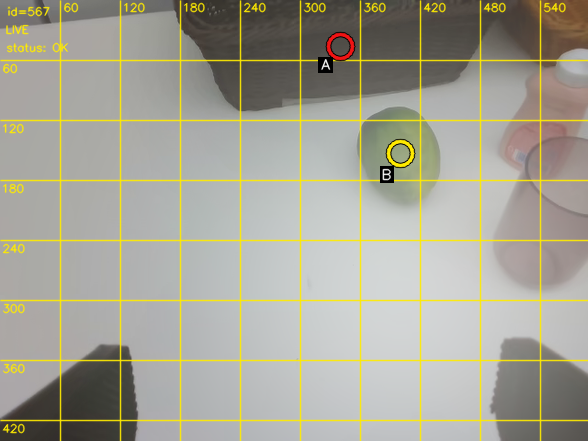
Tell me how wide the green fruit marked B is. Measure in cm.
6.3 cm
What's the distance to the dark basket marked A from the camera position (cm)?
48.1 cm
